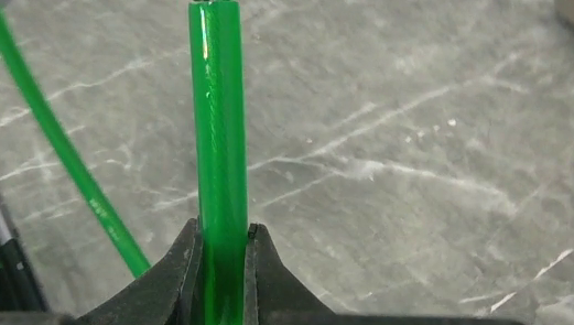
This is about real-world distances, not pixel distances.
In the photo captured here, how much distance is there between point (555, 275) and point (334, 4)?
0.777ft

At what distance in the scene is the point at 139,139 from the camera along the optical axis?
0.389 metres

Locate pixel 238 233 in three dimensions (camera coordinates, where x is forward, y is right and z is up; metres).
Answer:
(0.118, -0.012, -0.017)

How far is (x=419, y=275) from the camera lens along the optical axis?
0.301 metres

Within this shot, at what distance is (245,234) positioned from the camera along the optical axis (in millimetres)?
119

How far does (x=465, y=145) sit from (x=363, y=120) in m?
0.068

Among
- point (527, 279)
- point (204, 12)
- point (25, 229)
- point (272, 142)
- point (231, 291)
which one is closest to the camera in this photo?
point (231, 291)

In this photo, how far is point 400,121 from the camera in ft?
1.089

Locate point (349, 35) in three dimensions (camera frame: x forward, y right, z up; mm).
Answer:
(361, 46, 94)

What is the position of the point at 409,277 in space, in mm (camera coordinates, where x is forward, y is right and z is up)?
(302, 75, -71)

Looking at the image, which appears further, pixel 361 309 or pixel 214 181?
pixel 361 309

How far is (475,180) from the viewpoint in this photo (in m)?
0.308

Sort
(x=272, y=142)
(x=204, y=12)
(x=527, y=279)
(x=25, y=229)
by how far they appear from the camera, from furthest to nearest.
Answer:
(x=25, y=229)
(x=272, y=142)
(x=527, y=279)
(x=204, y=12)

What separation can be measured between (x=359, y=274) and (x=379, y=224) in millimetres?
35

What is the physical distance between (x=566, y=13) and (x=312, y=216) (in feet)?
0.661

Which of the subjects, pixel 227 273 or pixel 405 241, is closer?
pixel 227 273

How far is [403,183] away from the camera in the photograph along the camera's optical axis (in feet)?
1.049

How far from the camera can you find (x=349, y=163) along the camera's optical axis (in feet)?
1.094

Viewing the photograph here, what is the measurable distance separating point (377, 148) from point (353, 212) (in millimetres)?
47

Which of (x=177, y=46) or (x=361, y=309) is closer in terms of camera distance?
(x=361, y=309)

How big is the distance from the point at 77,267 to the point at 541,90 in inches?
14.11

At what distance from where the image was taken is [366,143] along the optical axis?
33.4 centimetres

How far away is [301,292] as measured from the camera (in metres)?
0.089
